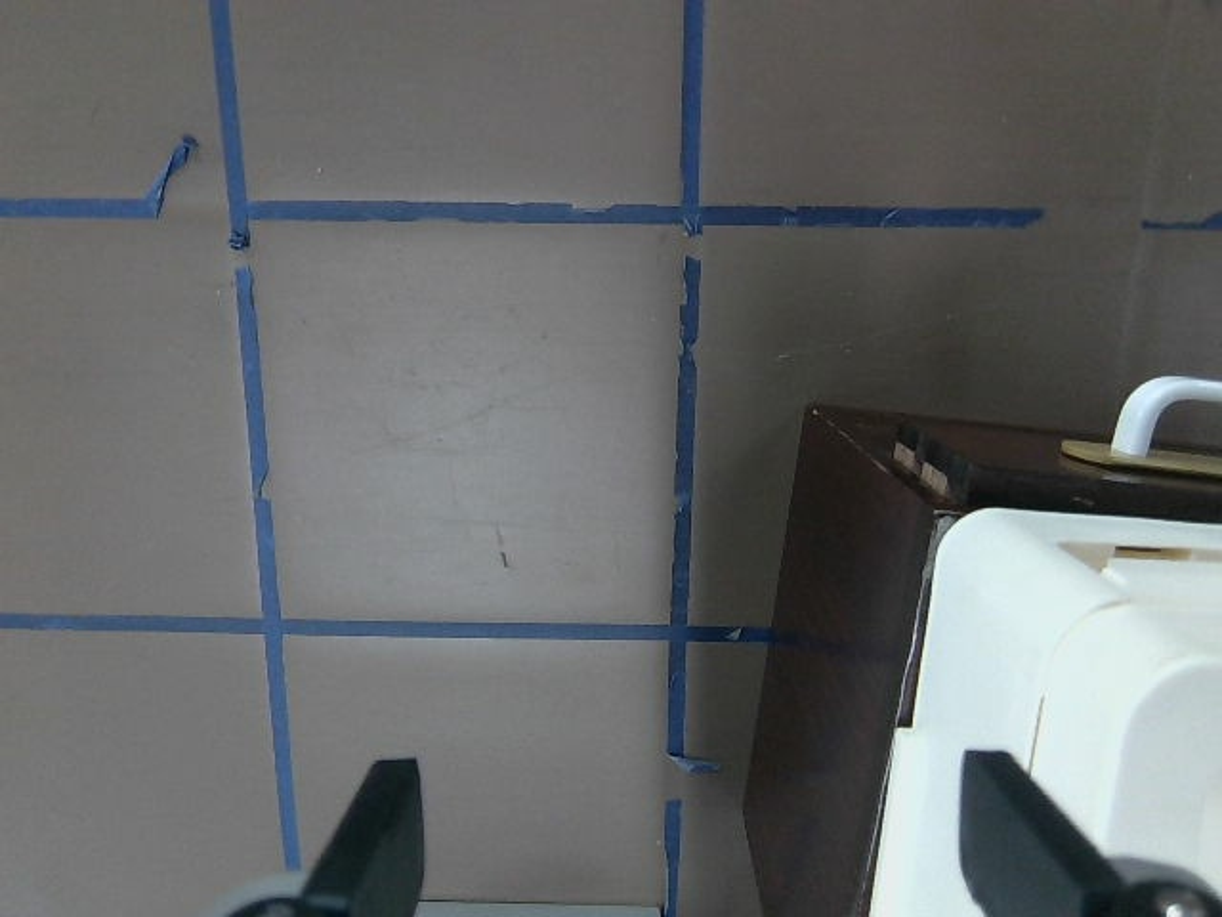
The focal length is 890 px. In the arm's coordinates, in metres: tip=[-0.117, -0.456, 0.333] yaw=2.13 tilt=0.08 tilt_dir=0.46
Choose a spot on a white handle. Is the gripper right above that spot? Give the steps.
White handle: at (1159, 392)
Spot straight below the gripper: (647, 447)
Error right in the picture ≈ 0.195 m
Error up in the picture ≈ 0.043 m
Picture right, in the arm's axes = (cos(yaw), sin(yaw)) = (cos(2.13), sin(2.13)) = (-0.531, 0.848)
Picture up, in the arm's axes = (-sin(yaw), cos(yaw)) = (-0.848, -0.531)
Move = error right × picture right + error up × picture up = 0.195 × (-0.531, 0.848) + 0.043 × (-0.848, -0.531) = (-0.140, 0.143) m
Goal = tip + move = (-0.117, -0.456) + (-0.140, 0.143) = (-0.257, -0.313) m
Length of the move = √((-0.140)² + 0.143²) = 0.200 m
Lined up (within 0.02 m)? 0.200 ≥ 0.02, so no
